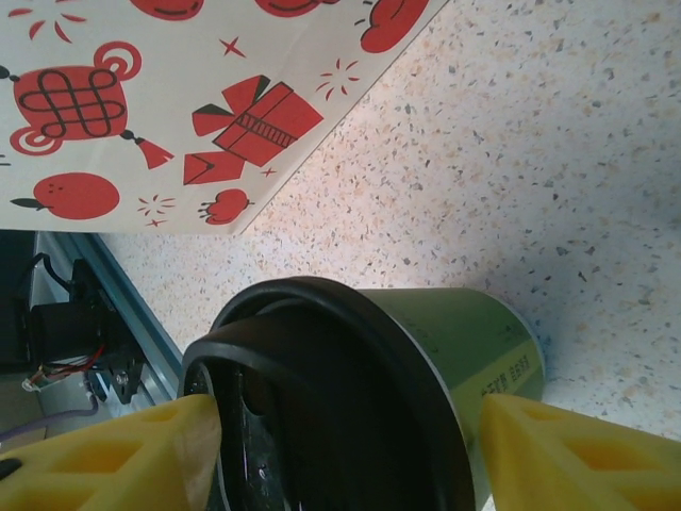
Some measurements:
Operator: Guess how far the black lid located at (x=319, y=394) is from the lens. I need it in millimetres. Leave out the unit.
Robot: 76
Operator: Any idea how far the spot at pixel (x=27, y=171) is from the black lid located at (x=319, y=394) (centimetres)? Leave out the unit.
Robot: 17.5
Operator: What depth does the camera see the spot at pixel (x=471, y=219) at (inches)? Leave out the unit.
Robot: 7.2
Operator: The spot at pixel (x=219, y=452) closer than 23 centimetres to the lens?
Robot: yep
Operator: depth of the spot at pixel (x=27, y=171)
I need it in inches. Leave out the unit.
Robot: 6.9
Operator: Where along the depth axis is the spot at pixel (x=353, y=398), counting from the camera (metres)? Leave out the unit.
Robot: 0.078
